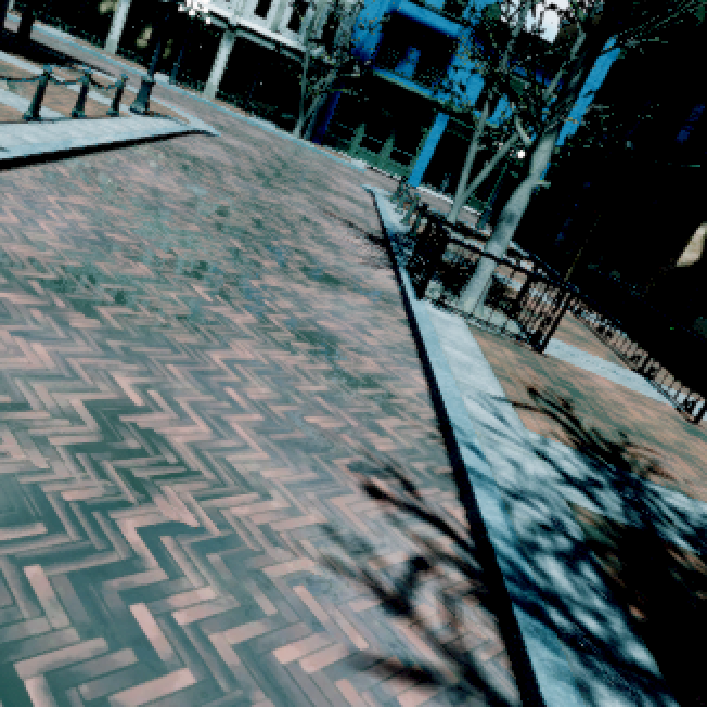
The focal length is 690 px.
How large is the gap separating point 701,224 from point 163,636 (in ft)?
50.4

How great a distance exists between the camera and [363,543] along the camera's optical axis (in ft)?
13.5

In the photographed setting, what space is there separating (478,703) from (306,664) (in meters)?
0.88

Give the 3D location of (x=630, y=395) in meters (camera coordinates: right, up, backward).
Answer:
(3.99, -0.60, -10.44)

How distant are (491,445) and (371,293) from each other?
4336 mm

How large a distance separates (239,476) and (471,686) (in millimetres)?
1698

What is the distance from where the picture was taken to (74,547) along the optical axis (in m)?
3.07

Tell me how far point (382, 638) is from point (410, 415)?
9.87ft

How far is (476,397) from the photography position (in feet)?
23.3

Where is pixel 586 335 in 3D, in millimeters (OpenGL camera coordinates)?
(4510, 376, -13915)

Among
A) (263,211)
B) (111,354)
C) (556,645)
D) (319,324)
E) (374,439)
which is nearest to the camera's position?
(556,645)

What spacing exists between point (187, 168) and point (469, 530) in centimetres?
1027

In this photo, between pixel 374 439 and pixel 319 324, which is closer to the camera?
pixel 374 439

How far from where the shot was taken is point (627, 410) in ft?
31.2

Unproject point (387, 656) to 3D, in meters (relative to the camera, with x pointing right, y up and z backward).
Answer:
(0.15, -1.43, -3.36)

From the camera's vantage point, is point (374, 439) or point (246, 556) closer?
point (246, 556)

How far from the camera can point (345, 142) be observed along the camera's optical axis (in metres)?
32.5

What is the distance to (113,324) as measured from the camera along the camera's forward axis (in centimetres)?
534

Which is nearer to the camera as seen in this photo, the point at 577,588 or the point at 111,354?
the point at 577,588

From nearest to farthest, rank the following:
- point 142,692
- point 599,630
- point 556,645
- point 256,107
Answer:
point 142,692 < point 556,645 < point 599,630 < point 256,107

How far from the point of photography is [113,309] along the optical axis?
5598 mm

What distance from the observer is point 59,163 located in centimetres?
919

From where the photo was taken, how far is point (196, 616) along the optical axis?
3029 millimetres
